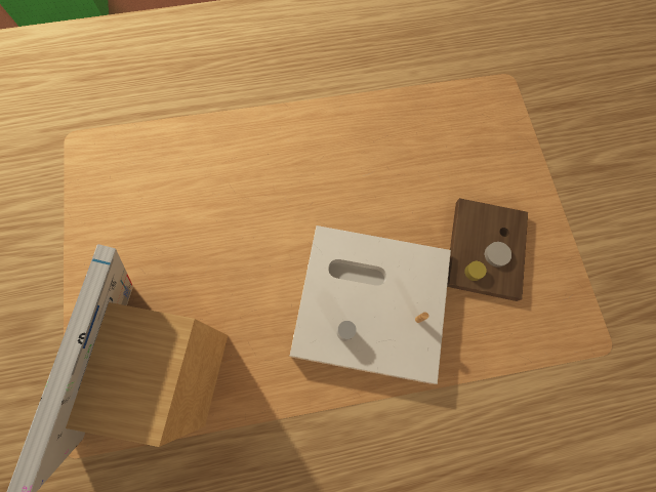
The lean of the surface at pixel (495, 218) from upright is 90 degrees.
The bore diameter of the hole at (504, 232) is 0.01 meters.
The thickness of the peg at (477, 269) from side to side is 0.02 meters.
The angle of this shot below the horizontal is 73 degrees.
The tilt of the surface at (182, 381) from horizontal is 90 degrees.
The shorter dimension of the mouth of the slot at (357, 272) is 0.02 meters.
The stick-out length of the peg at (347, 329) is 0.02 meters.
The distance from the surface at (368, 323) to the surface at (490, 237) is 0.16 meters.
